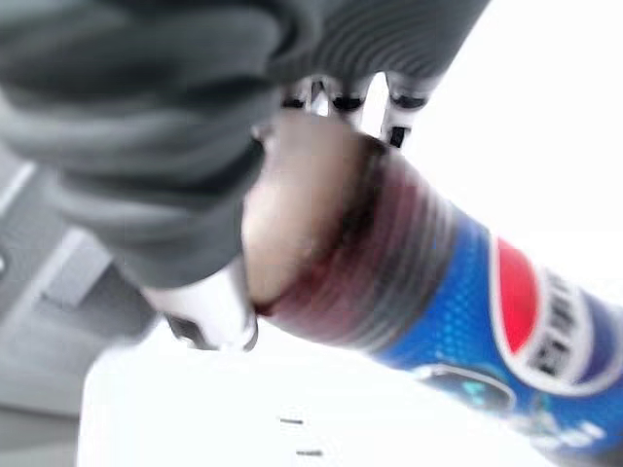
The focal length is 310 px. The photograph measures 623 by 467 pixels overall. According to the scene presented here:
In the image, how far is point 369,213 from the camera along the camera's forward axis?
110 millimetres

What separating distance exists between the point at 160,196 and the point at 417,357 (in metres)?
0.115

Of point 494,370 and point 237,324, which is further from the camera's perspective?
point 494,370

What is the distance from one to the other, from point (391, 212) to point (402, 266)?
0.77 inches

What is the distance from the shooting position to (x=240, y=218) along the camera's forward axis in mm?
69

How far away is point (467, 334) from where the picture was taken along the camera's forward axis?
0.123 metres

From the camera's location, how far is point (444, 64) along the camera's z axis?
90 millimetres

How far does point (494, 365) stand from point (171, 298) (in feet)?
0.428

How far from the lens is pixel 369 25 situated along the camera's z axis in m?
0.067

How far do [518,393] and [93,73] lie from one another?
180 mm

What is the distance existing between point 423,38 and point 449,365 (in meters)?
0.116

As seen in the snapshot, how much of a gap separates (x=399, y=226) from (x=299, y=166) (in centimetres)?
4.2

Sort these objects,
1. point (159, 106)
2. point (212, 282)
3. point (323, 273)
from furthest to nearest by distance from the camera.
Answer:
1. point (323, 273)
2. point (212, 282)
3. point (159, 106)

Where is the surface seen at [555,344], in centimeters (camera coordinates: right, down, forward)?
(11.2, 4.2, 13.4)

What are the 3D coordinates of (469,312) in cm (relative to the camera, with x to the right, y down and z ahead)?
(6.8, 2.5, 12.1)

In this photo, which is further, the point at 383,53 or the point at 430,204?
the point at 430,204

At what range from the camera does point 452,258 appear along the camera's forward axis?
0.386ft

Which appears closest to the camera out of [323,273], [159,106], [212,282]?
[159,106]

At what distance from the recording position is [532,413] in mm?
142

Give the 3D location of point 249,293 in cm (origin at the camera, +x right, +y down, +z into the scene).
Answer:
(-1.5, 1.4, 9.5)

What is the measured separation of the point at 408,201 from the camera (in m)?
0.113

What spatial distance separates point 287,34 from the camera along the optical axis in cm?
5.6

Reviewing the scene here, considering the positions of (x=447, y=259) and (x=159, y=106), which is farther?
(x=447, y=259)
